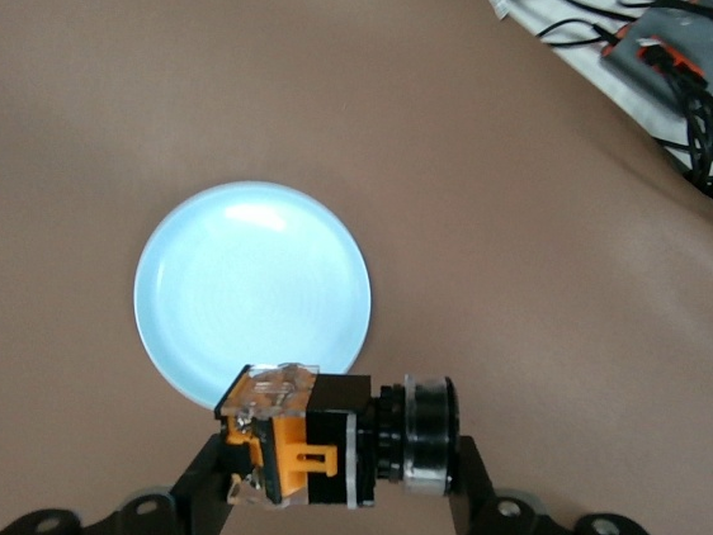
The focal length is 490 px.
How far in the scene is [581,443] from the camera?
1.446 feet

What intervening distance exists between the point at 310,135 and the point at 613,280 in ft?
0.978

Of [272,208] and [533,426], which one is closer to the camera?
[272,208]

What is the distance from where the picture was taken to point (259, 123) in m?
0.407

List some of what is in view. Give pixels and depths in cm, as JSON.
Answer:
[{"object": "orange switch", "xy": [306, 453], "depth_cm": 13.2}]

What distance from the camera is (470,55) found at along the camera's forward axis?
0.419 metres

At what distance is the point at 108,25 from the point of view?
1.294 feet

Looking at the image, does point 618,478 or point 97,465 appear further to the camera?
point 618,478

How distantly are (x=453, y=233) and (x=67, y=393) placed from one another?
347mm

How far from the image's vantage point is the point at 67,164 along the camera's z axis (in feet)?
1.298

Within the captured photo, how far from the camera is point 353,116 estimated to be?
41.3 cm

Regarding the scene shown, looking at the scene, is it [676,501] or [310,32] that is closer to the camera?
[310,32]

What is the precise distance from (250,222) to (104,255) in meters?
0.120

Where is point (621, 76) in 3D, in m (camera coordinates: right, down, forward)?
(0.229, -0.165, 0.421)

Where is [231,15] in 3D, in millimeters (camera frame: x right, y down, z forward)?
(-100, -201, 402)

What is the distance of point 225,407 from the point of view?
0.435ft

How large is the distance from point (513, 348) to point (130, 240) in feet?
1.106

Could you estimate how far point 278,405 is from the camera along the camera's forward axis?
134mm
